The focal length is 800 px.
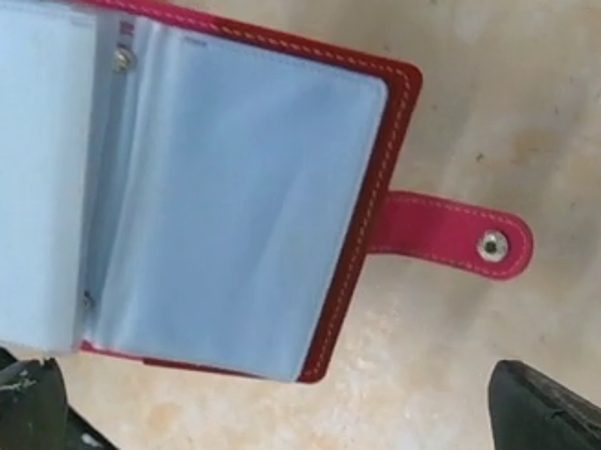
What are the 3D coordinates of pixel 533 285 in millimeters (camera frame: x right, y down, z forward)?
(83, 22, 283)

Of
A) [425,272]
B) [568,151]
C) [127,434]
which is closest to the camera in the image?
[568,151]

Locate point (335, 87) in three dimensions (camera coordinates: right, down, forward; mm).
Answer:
(8, -33, 196)

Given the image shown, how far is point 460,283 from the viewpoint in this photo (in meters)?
0.299

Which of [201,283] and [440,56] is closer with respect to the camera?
[201,283]

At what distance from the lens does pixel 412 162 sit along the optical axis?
31.7 cm

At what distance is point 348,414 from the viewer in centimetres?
32.1

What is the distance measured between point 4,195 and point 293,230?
0.247ft

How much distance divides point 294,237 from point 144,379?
0.213m

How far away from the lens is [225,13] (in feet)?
1.268

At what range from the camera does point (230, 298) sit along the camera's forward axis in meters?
0.212

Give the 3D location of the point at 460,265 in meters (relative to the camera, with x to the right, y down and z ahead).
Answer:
(0.046, 0.012, 0.228)

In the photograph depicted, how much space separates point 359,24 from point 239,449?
19.2 cm

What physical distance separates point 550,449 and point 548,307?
6.81 inches

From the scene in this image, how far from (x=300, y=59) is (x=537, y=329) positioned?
142 mm

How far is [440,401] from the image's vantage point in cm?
29.8

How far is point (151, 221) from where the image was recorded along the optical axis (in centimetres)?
20.4

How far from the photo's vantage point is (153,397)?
0.386 m

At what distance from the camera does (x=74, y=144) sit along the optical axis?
0.197m

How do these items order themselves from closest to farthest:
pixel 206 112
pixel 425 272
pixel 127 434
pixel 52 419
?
1. pixel 52 419
2. pixel 206 112
3. pixel 425 272
4. pixel 127 434

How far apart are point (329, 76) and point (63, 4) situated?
0.216ft

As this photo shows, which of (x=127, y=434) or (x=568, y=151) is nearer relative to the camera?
(x=568, y=151)
